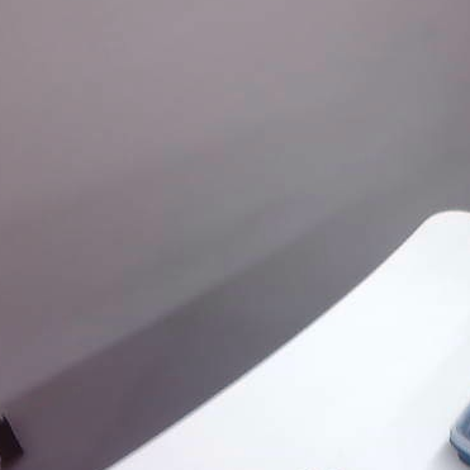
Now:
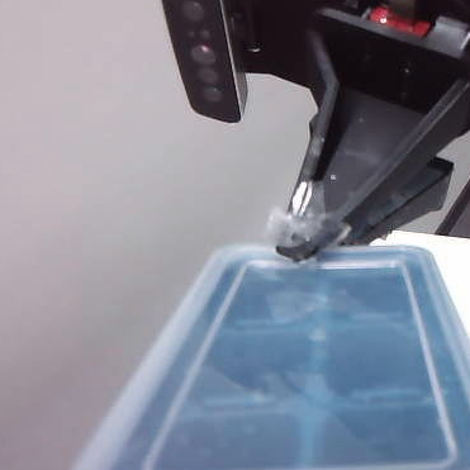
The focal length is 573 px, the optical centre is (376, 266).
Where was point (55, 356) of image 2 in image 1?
[128, 208]
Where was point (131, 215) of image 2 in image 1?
[239, 108]
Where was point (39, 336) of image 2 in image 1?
[123, 184]
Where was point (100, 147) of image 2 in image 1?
[239, 34]
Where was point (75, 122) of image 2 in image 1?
[227, 2]
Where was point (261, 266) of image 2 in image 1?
moved
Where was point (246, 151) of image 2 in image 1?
[356, 89]
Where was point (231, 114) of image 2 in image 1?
moved
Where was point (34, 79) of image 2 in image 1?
out of view
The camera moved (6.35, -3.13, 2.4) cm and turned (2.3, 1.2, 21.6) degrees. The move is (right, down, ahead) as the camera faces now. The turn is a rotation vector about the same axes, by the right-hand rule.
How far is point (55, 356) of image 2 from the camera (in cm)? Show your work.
In image 1: (128, 208)
Lens distortion: small
With the camera's turn undone = (128, 208) rotated by (-2.3, -1.2, -21.6) degrees = (114, 329)
Shift in x = 114 - 55 = 59 px
Pixels from centre = 114 - 376 = -262 px
Depth = (focal length * move right - pixels from centre * move ahead) / shift = (573 * 6.35 - (-262) * 2.4) / 59 = (3638.55 - (-628.8)) / 59 = 4267.35 / 59 = 72.3 cm
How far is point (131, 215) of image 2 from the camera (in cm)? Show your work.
In image 1: (239, 108)
Lens distortion: small
With the camera's turn undone = (239, 108) rotated by (-2.3, -1.2, -21.6) degrees = (183, 194)
Shift in x = 183 - 131 = 52 px
Pixels from centre = 183 - 376 = -193 px
Depth = (focal length * move right - pixels from centre * move ahead) / shift = (573 * 6.35 - (-193) * 2.4) / 52 = (3638.55 - (-463.2)) / 52 = 4101.75 / 52 = 78.9 cm
